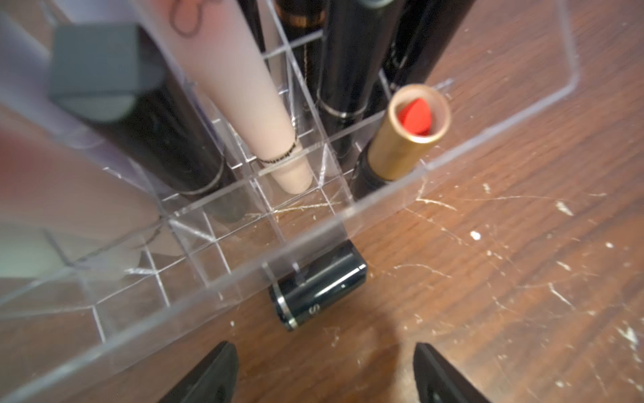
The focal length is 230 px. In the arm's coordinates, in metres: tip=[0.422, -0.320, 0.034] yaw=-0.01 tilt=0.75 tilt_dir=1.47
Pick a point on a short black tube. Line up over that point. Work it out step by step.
Short black tube: pixel (319, 284)
Where the gripper would land: (320, 342)
Gap right in the image ≈ -0.002 m
Gap up in the image ≈ 0.024 m
Image right, in the arm's axes = (cos(yaw), sin(yaw)) = (cos(-0.01), sin(-0.01)) = (1.000, -0.010)
Image up, in the arm's axes = (-sin(yaw), cos(yaw)) = (0.010, 1.000)
Move = gap right · image right + gap up · image up = -0.002 · (1.000, -0.010) + 0.024 · (0.010, 1.000) = (-0.002, 0.024) m
New position = tip + move = (0.422, -0.320) + (-0.002, 0.024) = (0.420, -0.296) m
Distance to move = √((-0.002)² + 0.024²) = 0.024 m
Lined up already (within 0.02 m)? 0.024 ≥ 0.02, so no
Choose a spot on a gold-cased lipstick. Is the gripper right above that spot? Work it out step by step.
Gold-cased lipstick: pixel (401, 147)
Where the gripper would land: (320, 342)
Gap right in the image ≈ 0.019 m
Gap up in the image ≈ 0.059 m
Image right, in the arm's axes = (cos(yaw), sin(yaw)) = (cos(-0.01), sin(-0.01)) = (1.000, -0.010)
Image up, in the arm's axes = (-sin(yaw), cos(yaw)) = (0.010, 1.000)
Move = gap right · image right + gap up · image up = 0.019 · (1.000, -0.010) + 0.059 · (0.010, 1.000) = (0.020, 0.059) m
New position = tip + move = (0.422, -0.320) + (0.020, 0.059) = (0.442, -0.261) m
Distance to move = √(0.020² + 0.059²) = 0.062 m
Lined up (within 0.02 m)? 0.062 ≥ 0.02, so no
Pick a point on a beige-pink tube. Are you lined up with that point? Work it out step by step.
Beige-pink tube: pixel (244, 104)
Where the gripper would land: (320, 342)
Gap right in the image ≈ -0.027 m
Gap up in the image ≈ 0.072 m
Image right, in the arm's axes = (cos(yaw), sin(yaw)) = (cos(-0.01), sin(-0.01)) = (1.000, -0.010)
Image up, in the arm's axes = (-sin(yaw), cos(yaw)) = (0.010, 1.000)
Move = gap right · image right + gap up · image up = -0.027 · (1.000, -0.010) + 0.072 · (0.010, 1.000) = (-0.026, 0.072) m
New position = tip + move = (0.422, -0.320) + (-0.026, 0.072) = (0.396, -0.248) m
Distance to move = √((-0.026)² + 0.072²) = 0.077 m
Lined up (within 0.02 m)? 0.077 ≥ 0.02, so no
